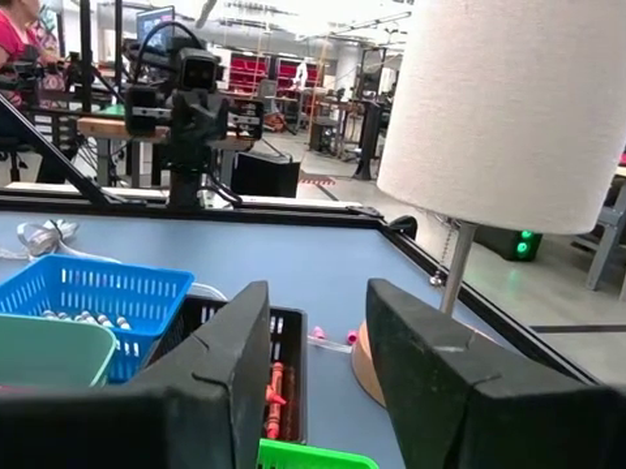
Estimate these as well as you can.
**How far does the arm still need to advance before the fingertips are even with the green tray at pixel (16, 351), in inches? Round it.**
Approximately 7 inches.

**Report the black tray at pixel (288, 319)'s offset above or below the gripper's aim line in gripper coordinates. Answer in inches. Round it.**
Down by 6 inches.

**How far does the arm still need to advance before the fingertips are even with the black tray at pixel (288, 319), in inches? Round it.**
Approximately 9 inches.

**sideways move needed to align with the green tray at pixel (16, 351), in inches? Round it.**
Left by 8 inches.

